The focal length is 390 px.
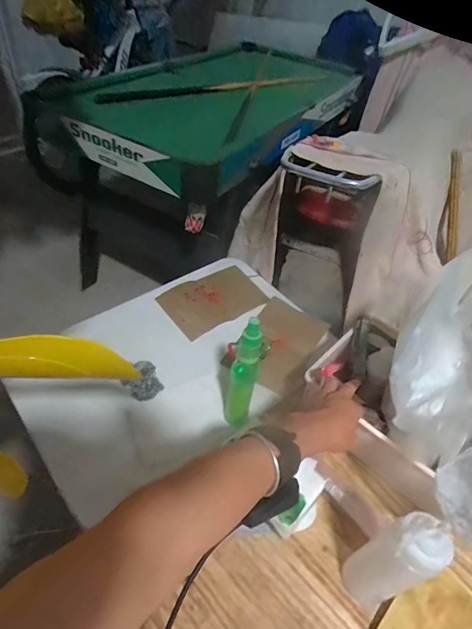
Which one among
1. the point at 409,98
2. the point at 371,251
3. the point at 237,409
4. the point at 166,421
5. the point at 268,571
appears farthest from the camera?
the point at 409,98

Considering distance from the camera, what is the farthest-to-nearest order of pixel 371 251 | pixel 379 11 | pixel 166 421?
pixel 379 11 > pixel 371 251 > pixel 166 421

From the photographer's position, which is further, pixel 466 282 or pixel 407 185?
pixel 466 282

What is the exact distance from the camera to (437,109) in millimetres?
1251

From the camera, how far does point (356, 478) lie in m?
0.605

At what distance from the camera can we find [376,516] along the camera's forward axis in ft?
1.833

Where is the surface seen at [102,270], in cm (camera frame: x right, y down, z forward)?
(-54.7, -18.0, 157.9)

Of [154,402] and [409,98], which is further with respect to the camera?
[409,98]

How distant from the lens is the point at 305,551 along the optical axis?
53.0 centimetres

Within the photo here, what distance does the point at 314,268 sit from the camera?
34.81 inches

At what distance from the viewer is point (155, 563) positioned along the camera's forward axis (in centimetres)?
23.7

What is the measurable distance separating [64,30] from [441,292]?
240.6 centimetres

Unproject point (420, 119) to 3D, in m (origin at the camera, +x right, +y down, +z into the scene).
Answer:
(0.611, -0.646, 1.275)

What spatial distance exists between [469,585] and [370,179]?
0.606m

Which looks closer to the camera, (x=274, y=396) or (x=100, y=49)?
(x=274, y=396)

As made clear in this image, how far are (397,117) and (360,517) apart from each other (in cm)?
129.3

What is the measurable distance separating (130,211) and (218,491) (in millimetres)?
1269

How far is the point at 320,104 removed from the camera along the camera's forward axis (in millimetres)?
1307

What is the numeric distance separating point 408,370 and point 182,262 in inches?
51.38

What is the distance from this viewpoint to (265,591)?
489 millimetres

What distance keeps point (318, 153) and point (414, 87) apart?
34.75 inches

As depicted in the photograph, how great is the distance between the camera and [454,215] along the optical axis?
1309 mm

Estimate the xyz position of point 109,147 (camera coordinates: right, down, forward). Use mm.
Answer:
(-315, -418, 963)
